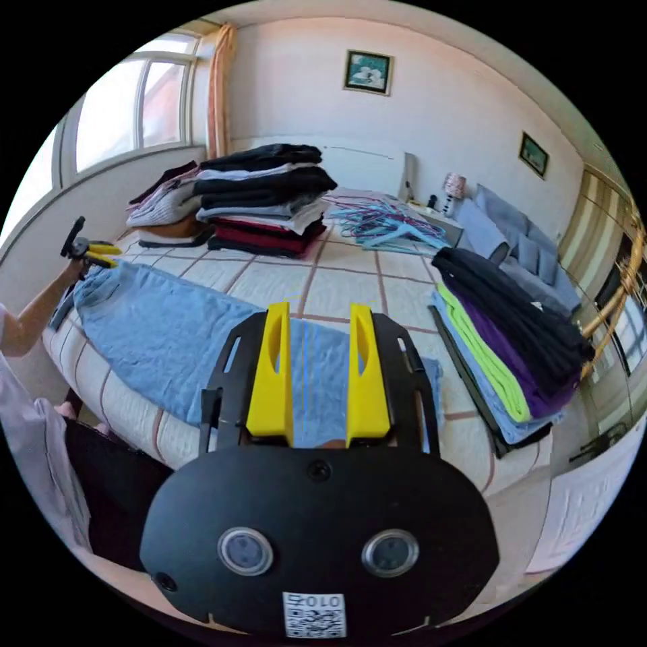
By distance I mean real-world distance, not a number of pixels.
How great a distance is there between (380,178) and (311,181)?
5.855 feet

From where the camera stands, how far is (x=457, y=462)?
0.724ft

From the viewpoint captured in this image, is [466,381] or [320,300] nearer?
[466,381]

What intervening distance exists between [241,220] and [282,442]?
602 millimetres

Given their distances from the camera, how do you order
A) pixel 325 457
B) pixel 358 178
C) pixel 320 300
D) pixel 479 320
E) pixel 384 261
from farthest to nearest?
1. pixel 358 178
2. pixel 384 261
3. pixel 320 300
4. pixel 479 320
5. pixel 325 457

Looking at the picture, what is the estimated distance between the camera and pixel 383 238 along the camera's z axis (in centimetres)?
68.6

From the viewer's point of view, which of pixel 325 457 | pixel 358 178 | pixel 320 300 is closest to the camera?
pixel 325 457

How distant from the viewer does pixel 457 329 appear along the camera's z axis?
0.36 m

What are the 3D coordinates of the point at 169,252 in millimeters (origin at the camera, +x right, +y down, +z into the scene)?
(-612, -308, 561)

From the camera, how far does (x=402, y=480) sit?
1.64 inches

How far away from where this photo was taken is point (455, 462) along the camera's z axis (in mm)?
221

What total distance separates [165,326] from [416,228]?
982 mm

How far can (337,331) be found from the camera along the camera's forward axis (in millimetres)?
370

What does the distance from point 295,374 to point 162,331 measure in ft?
1.00

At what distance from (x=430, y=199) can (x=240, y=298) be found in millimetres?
2323

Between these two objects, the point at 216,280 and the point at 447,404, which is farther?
the point at 216,280

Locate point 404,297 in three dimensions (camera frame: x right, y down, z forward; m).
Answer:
(0.216, -0.089, 0.481)

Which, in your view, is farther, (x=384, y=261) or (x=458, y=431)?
(x=384, y=261)

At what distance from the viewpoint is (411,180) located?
5.055 ft

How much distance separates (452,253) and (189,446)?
0.63 m

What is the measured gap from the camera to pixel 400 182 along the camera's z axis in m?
1.52

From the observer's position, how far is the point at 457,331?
35.5 cm

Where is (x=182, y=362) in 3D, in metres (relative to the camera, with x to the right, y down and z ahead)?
(-0.256, 0.057, 0.282)
